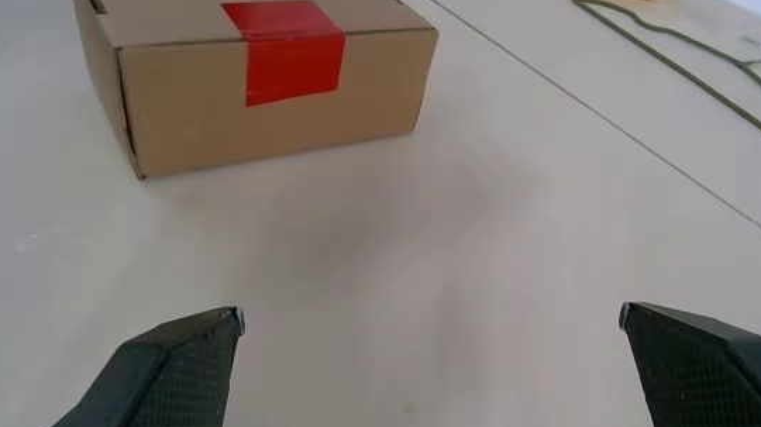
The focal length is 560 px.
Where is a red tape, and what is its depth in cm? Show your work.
Location: (296, 45)
Edge pixels: (247, 53), (344, 34)
Apparent size = √((344 - 247)² + (53 - 34)²) = 99 px
Real size ≈ 4.1 cm
Distance = focal length · real size / apparent size = 560 · 4.1 / 99 = 23.2 cm
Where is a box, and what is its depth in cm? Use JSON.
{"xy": [224, 59], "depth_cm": 21.3}
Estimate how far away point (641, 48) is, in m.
0.478
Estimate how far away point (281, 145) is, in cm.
25.1
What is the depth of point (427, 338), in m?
0.211
